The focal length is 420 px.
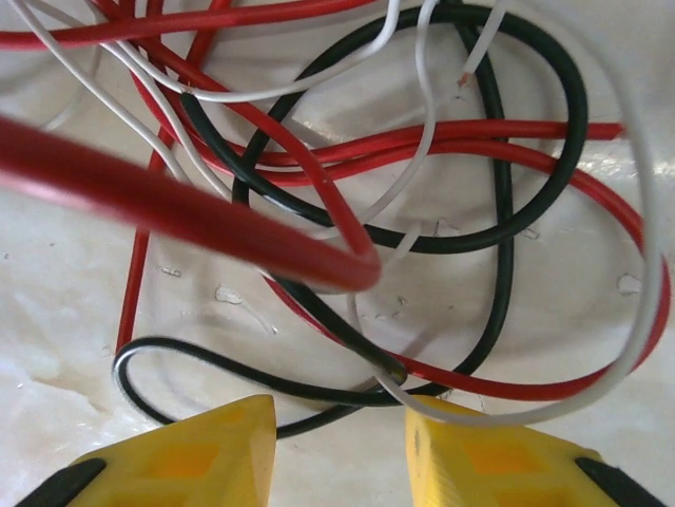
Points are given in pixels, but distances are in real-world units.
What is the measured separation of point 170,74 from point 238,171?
0.095ft

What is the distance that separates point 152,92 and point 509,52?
0.07 m

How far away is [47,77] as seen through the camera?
0.10m

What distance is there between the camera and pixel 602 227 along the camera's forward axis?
8.2cm

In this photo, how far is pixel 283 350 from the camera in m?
0.10

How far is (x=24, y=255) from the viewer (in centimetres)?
11.3

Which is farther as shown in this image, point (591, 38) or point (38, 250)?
point (38, 250)

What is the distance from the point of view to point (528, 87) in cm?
7.8

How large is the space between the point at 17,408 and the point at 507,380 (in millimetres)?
146

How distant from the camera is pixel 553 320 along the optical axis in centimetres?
8.9

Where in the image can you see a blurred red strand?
(180, 206)

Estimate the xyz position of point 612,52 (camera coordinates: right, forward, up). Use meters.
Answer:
(0.049, 0.074, 0.037)

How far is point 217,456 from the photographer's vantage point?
2.58 inches

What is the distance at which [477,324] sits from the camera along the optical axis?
92 mm

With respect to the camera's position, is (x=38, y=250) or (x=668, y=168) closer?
(x=668, y=168)

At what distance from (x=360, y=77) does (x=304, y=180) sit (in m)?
0.02

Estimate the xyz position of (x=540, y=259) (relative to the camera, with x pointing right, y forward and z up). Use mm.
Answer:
(42, 86, 0)
